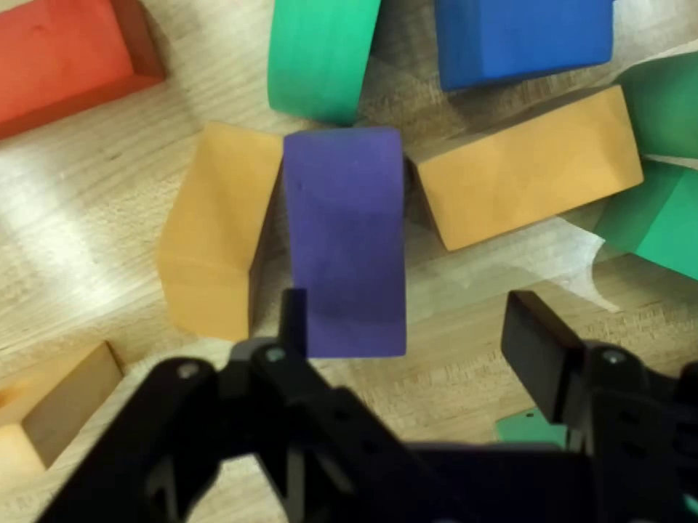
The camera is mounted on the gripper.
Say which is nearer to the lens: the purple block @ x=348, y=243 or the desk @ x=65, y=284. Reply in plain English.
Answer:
The closer one is the purple block.
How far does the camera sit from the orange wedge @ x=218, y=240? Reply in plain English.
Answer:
About 21.1 cm from the camera.
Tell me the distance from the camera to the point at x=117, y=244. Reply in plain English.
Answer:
Its depth is about 25.5 cm.
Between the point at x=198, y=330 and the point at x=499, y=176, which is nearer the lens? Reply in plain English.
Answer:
The point at x=499, y=176 is closer to the camera.
